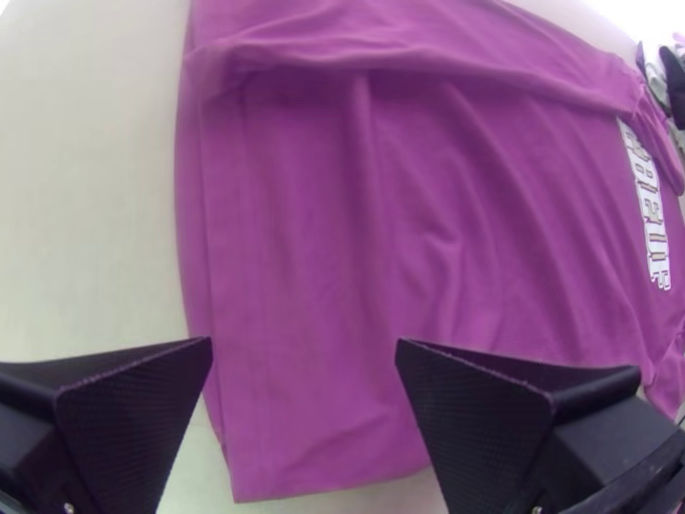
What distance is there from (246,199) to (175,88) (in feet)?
0.267

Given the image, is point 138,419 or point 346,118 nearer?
point 138,419

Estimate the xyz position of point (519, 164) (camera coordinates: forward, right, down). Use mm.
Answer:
(191, 120, -61)

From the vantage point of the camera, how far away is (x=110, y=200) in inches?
5.29

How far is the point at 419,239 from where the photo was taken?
16.8 centimetres

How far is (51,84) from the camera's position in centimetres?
12.9

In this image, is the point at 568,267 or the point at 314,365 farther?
the point at 568,267

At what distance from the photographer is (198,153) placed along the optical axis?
0.485 feet

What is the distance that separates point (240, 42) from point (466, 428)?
0.567ft

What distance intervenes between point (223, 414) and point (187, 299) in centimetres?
5.8

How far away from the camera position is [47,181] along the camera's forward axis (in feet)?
0.410

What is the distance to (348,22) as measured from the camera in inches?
6.48

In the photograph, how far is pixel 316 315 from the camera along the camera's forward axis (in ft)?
0.494

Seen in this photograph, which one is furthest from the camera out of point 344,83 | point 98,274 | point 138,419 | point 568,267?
point 568,267

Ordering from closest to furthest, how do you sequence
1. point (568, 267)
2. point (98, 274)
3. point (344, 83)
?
1. point (98, 274)
2. point (344, 83)
3. point (568, 267)

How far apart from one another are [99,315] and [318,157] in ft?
0.446

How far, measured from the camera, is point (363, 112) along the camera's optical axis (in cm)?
15.9

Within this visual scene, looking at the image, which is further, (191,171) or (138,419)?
(191,171)

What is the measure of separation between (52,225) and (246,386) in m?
0.136

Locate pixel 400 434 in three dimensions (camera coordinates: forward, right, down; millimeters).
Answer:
(152, 32, 92)

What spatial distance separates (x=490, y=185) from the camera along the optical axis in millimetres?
183

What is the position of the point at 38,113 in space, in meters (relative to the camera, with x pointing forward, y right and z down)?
(0.126, -0.189, -0.095)

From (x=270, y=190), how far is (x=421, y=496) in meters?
0.191
